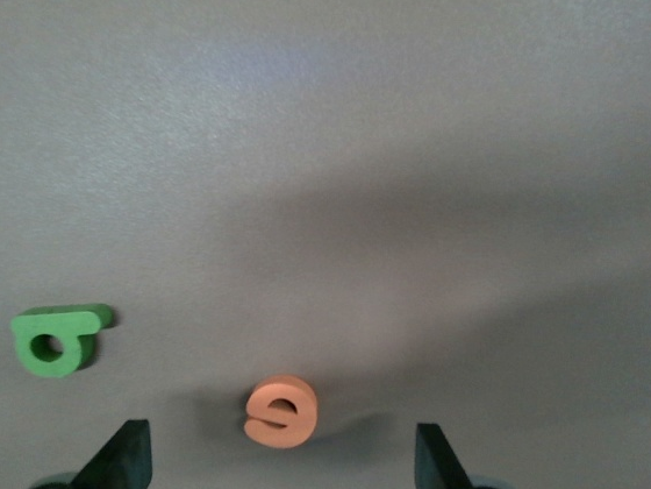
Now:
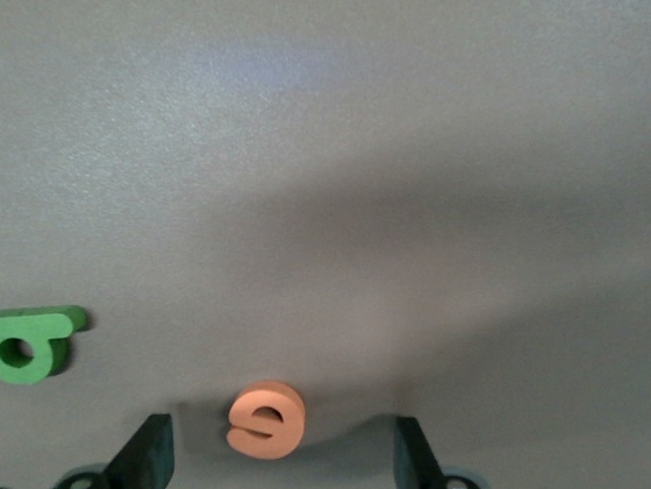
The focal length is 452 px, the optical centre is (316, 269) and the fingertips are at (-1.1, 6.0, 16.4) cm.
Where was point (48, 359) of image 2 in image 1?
[76, 354]
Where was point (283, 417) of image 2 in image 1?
[297, 408]
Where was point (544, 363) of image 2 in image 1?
[543, 356]
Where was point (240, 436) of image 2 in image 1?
[256, 426]
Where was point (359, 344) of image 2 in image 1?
[369, 339]
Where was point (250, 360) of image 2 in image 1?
[266, 355]
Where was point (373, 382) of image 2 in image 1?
[382, 375]
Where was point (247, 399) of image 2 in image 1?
[263, 392]
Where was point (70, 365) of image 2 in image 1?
[97, 359]
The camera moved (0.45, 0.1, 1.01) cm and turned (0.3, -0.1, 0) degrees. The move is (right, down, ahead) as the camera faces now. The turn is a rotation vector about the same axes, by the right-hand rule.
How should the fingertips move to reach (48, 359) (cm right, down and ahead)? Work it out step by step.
In image 1: (76, 354)
Lens distortion: small
Without the rotation = (76, 354) rotated by (-0.3, 0.1, 0) degrees = (77, 356)
Shift in x = 77 − 48 = 29 px
Pixels from centre = 77 − 316 = -239 px
Depth = (focal length × move right − pixels from centre × move ahead) ÷ shift = (452 × 0.45 − (-239) × 1.01) ÷ 29 = (203.4 − (-241.39)) ÷ 29 = 444.79 ÷ 29 = 15.3 cm
Right of the camera = (x − centre x) × depth ÷ focal length = (48 − 316) × 15.3 ÷ 452 = -9.1 cm
Down from the camera = (y − centre y) × depth ÷ focal length = (359 − 269) × 15.3 ÷ 452 = 3.0 cm
From the fingertips = (right, down, depth) − fingertips = (-9.1, 3.0, 15.3) − (-1.1, 6.0, 16.4) = (-8.0, -3.0, -1.1) cm
Between the fingers? no
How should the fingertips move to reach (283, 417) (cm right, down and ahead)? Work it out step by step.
In image 1: (297, 408)
Lens distortion: small
Without the rotation = (297, 408) rotated by (-0.3, 0.1, 0) degrees = (298, 411)
Shift in x = 298 − 283 = 15 px
Pixels from centre = 298 − 316 = -18 px
Depth = (focal length × move right − pixels from centre × move ahead) ÷ shift = (452 × 0.45 − (-18) × 1.01) ÷ 15 = (203.4 − (-18.18)) ÷ 15 = 221.58 ÷ 15 = 14.8 cm
Right of the camera = (x − centre x) × depth ÷ focal length = (283 − 316) × 14.8 ÷ 452 = -1.1 cm
Down from the camera = (y − centre y) × depth ÷ focal length = (417 − 269) × 14.8 ÷ 452 = 4.8 cm
From the fingertips = (right, down, depth) − fingertips = (-1.1, 4.8, 14.8) − (-1.1, 6.0, 16.4) = (0.0, -1.2, -1.6) cm
Between the fingers? maybe
